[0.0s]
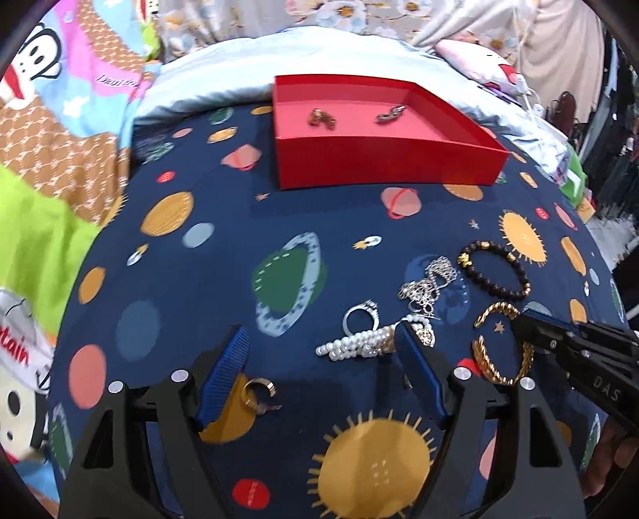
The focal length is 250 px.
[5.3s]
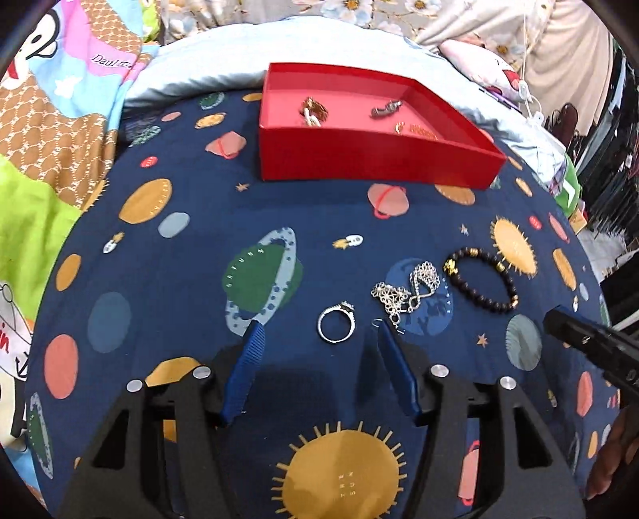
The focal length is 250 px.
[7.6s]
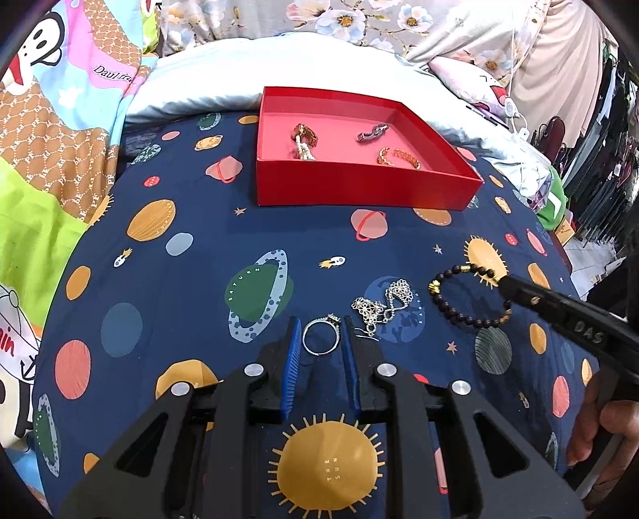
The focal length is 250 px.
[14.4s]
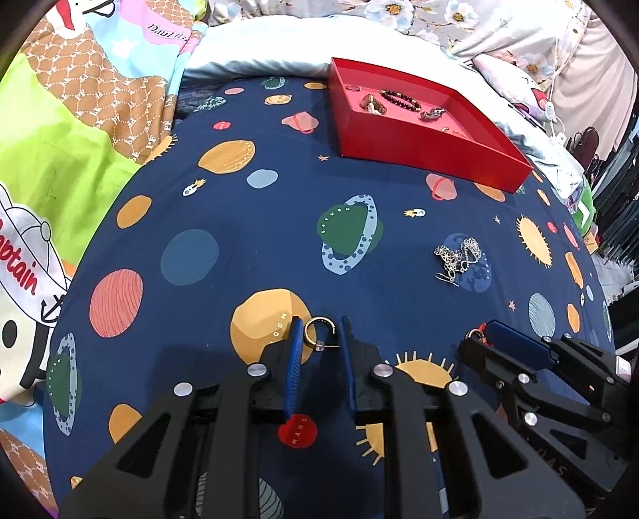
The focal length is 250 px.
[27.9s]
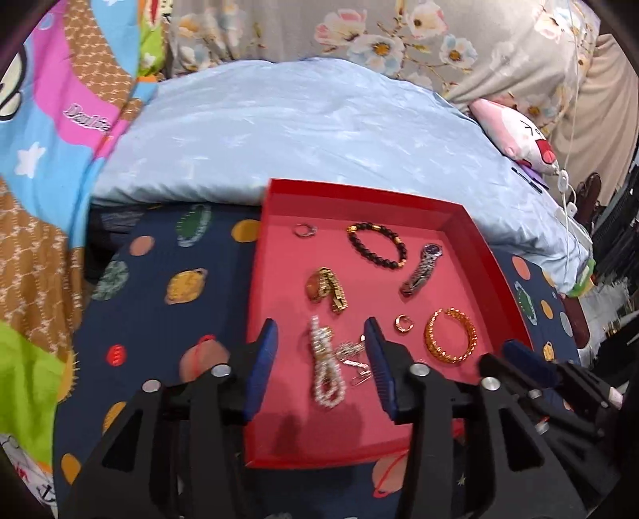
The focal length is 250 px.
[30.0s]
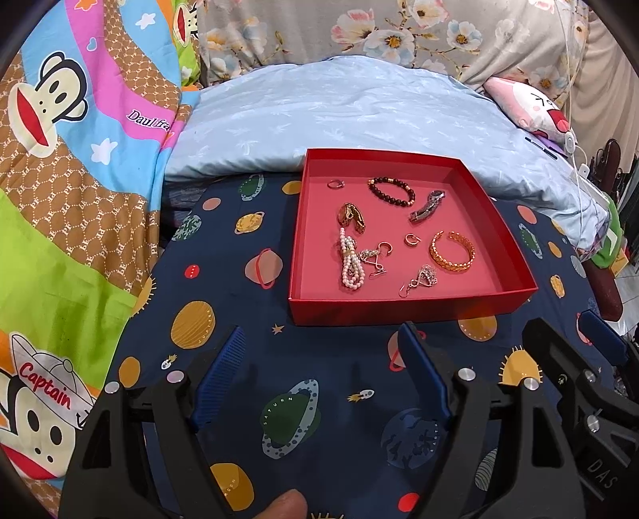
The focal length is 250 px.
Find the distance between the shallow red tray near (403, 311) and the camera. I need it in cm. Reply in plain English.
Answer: Depth: 19.1 centimeters.
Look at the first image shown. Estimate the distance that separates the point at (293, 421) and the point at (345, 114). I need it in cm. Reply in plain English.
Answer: Best guess: 35.4 centimeters.
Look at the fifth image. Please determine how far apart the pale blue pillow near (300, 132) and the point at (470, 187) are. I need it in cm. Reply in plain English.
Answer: Roughly 29.9 centimeters.
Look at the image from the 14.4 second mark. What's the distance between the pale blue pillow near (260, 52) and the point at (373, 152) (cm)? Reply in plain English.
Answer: They're about 31.8 centimeters apart.
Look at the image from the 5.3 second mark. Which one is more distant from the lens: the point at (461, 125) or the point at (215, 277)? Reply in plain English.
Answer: I'd go with the point at (461, 125).
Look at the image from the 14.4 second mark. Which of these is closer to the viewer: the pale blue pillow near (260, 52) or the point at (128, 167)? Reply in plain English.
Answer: The point at (128, 167) is nearer.
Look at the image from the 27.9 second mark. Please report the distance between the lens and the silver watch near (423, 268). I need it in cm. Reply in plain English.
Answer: 25.3 centimeters or so.
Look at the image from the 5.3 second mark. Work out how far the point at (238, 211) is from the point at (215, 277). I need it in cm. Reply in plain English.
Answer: They're about 5.4 centimeters apart.
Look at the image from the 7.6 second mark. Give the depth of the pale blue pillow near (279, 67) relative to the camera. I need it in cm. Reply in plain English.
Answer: Approximately 44.1 centimeters.
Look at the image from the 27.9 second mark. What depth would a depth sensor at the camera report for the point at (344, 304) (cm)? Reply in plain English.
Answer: Roughly 20.5 centimeters.
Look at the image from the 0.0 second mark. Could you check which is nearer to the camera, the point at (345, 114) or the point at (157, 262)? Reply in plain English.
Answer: The point at (157, 262), I think.
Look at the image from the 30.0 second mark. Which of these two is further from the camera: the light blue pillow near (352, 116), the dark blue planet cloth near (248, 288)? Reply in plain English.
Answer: The light blue pillow.
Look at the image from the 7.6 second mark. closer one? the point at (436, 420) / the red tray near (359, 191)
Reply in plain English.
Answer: Looks like the point at (436, 420).
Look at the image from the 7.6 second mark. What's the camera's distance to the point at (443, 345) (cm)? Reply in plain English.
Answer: Its depth is about 16.2 centimeters.
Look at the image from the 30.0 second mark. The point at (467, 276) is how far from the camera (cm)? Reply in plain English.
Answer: About 24.4 centimeters from the camera.
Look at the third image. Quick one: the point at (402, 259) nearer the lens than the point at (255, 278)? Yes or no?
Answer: no
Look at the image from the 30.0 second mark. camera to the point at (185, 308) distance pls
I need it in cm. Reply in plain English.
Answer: The point at (185, 308) sits about 22.8 centimeters away.
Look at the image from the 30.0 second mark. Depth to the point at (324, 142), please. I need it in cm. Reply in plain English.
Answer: Depth: 36.3 centimeters.
